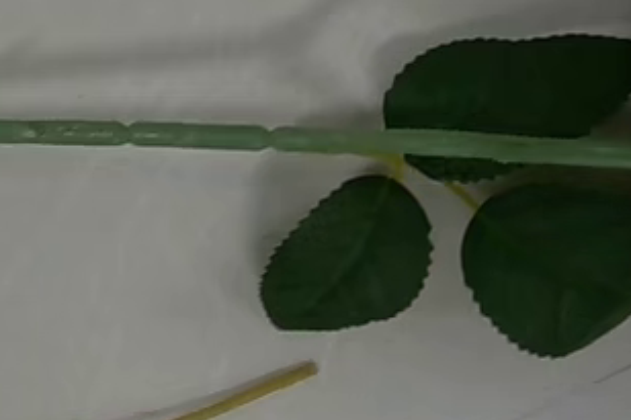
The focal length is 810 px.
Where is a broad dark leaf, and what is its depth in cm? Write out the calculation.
Position in the image: (361, 250)
Opposite edges: (289, 329), (416, 202)
Size in pixels = √((416 - 289)² + (329 - 202)²) = 180 px
True size ≈ 4.3 cm
Distance = focal length × true size / size in pixels = 810 × 4.3 / 180 = 19.4 cm
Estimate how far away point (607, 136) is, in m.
0.183
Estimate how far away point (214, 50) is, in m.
0.176
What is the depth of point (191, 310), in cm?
20.6
